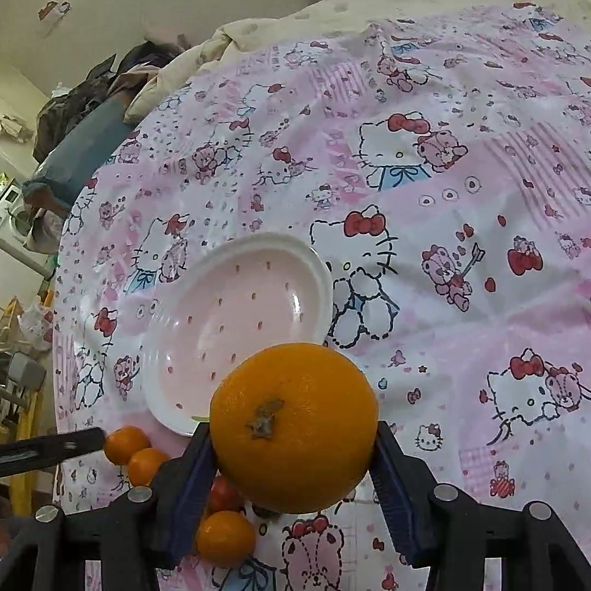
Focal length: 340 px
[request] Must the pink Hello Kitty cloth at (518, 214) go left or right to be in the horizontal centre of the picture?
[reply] Left.
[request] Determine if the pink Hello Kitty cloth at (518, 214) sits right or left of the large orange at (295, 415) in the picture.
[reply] Right.
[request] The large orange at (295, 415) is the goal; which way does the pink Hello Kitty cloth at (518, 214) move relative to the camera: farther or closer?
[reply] Closer.
